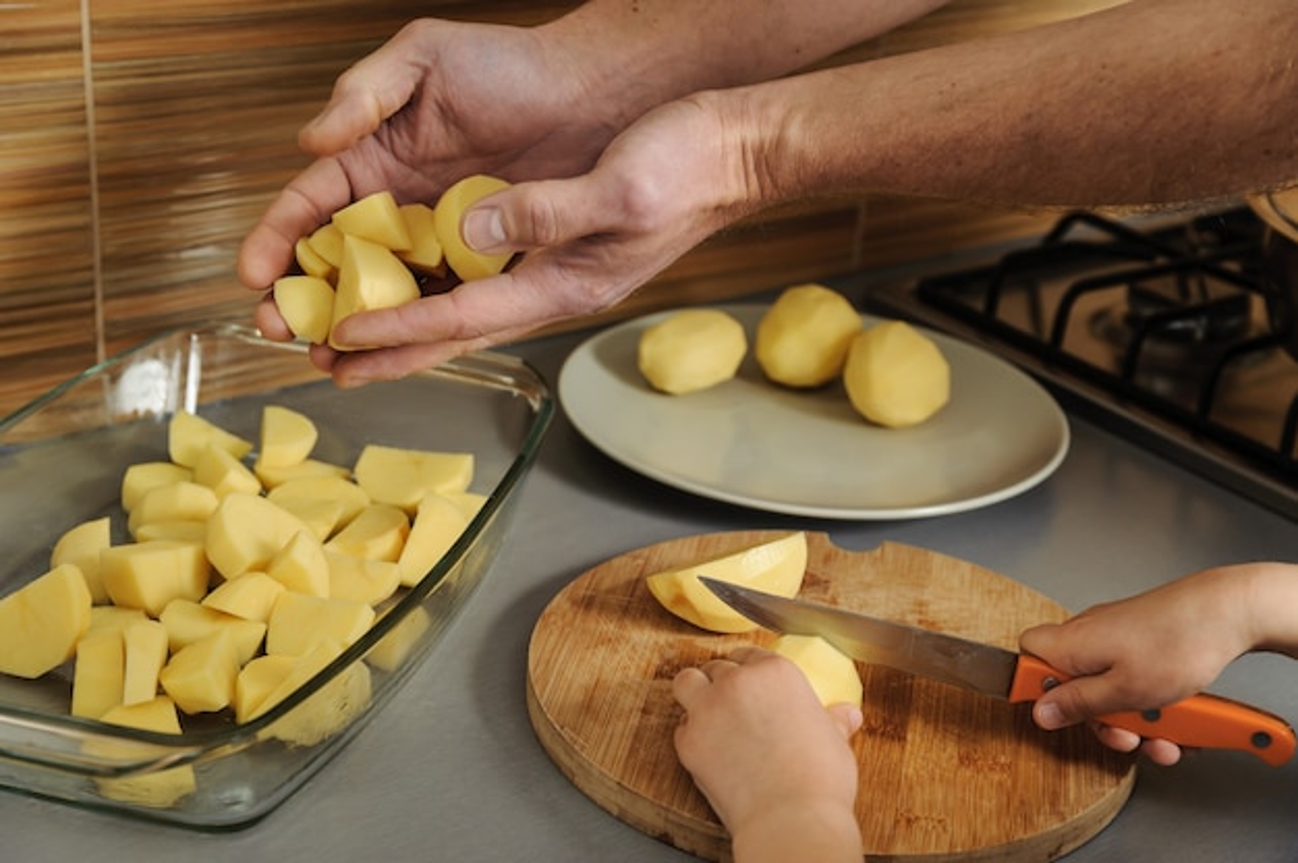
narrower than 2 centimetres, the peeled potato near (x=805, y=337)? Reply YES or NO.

NO

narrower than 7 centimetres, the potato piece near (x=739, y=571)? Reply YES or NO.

YES

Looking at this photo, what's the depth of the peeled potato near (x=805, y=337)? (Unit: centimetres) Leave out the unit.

104.7

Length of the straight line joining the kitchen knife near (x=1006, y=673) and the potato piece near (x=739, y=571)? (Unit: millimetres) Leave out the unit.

108

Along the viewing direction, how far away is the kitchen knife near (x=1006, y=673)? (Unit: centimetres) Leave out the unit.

80.9

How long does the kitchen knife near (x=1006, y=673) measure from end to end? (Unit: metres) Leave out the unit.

0.213

